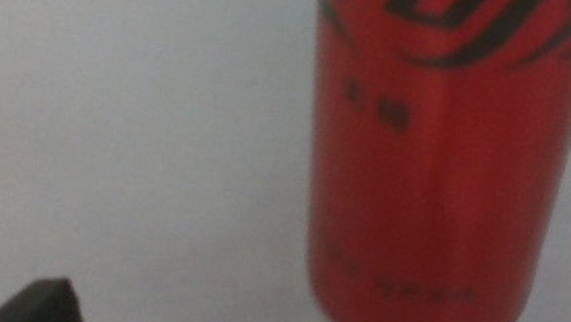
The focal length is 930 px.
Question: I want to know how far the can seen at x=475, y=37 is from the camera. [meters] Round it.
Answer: Around 0.16 m

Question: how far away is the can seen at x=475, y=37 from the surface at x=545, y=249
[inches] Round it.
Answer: Around 4 in

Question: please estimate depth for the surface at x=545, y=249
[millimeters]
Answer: Around 255 mm

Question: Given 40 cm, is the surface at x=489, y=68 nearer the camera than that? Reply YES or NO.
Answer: YES

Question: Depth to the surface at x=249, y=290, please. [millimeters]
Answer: Around 244 mm

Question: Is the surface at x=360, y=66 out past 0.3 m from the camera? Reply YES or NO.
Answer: NO

